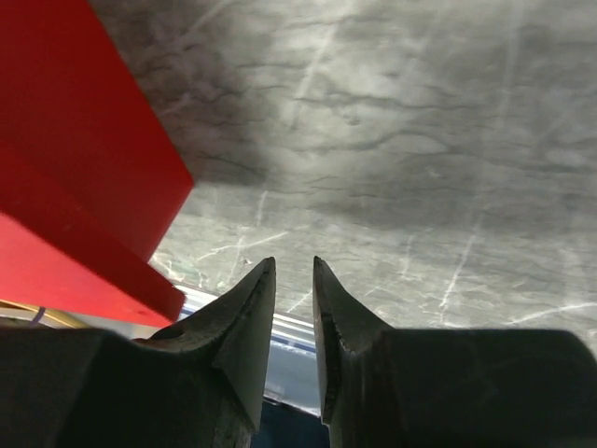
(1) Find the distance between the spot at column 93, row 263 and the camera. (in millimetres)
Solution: roughly 95 millimetres
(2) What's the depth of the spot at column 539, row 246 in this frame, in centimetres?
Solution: roughly 13.4 centimetres
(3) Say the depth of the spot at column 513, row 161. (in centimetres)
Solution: roughly 10.7 centimetres
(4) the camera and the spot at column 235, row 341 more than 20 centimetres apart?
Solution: nope
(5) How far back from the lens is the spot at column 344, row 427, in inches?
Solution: roughly 2.8 inches
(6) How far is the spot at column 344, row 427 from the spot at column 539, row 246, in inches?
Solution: roughly 4.2 inches
